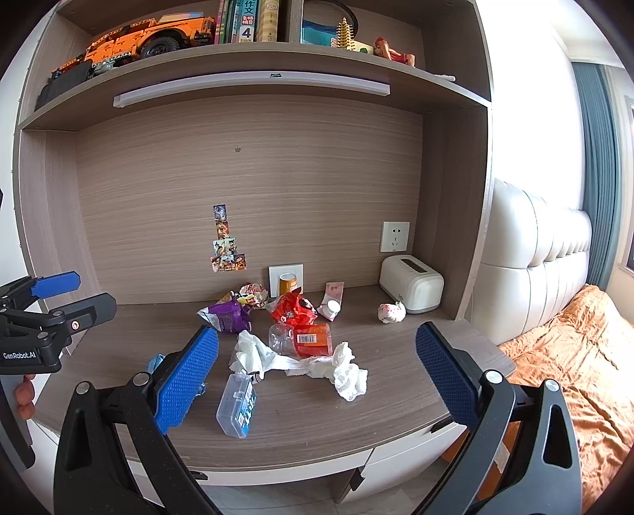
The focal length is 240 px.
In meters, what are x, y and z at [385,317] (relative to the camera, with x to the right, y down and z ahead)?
(0.147, 0.120, 0.491)

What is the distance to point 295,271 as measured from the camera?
1.962 feet

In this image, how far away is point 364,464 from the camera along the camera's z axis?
335mm

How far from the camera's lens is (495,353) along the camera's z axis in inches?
15.11

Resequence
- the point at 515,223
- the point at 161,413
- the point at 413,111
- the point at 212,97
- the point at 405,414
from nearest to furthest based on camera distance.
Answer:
the point at 161,413 → the point at 405,414 → the point at 212,97 → the point at 413,111 → the point at 515,223

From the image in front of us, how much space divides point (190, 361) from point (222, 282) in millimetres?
523

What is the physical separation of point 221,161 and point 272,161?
0.11 meters

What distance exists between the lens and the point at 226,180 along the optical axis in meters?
0.49

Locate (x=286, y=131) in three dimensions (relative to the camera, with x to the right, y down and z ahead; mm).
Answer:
(-64, -281, 477)

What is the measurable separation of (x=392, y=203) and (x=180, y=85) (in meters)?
0.55

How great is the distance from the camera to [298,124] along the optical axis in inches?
18.76

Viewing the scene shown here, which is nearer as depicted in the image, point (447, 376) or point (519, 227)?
point (447, 376)

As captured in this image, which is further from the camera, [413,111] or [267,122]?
[413,111]

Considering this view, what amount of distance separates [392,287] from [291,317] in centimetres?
30.4

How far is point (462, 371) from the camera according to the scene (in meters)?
0.07

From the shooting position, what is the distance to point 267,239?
56.0cm

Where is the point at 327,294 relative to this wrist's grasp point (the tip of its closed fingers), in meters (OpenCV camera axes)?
(0.027, 0.049, 0.481)

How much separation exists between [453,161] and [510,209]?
0.30 metres

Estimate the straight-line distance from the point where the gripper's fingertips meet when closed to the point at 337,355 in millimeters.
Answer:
239

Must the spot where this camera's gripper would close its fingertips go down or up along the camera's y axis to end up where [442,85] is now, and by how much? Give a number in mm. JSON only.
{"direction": "up", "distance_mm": 334}

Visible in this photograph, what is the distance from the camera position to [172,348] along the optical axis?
405 millimetres

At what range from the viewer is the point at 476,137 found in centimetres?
37.8

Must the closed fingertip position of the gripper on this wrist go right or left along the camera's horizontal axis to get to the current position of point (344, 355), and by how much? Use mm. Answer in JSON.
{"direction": "right", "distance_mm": 42}

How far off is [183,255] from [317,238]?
32.9cm

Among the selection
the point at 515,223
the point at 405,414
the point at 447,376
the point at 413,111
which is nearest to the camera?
the point at 447,376

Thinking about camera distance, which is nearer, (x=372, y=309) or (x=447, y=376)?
(x=447, y=376)

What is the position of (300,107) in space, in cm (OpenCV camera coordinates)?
(-3.3, -33.8, 46.1)
